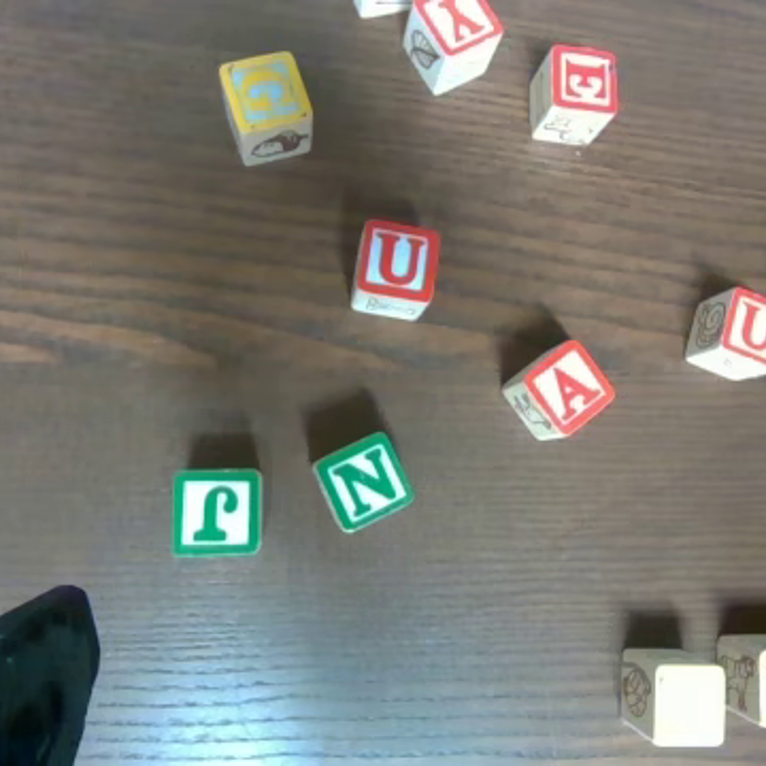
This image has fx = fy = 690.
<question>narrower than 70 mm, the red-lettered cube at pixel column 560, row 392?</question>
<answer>yes</answer>
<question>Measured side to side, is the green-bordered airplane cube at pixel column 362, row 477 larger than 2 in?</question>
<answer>no</answer>
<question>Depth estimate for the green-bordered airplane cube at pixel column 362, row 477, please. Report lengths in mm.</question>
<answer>259 mm</answer>
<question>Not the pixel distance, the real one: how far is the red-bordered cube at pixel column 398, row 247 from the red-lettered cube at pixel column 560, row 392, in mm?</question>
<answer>87 mm</answer>
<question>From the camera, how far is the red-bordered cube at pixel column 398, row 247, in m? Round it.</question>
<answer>0.28 m</answer>
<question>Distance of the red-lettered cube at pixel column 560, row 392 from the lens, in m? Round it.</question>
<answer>0.28 m</answer>
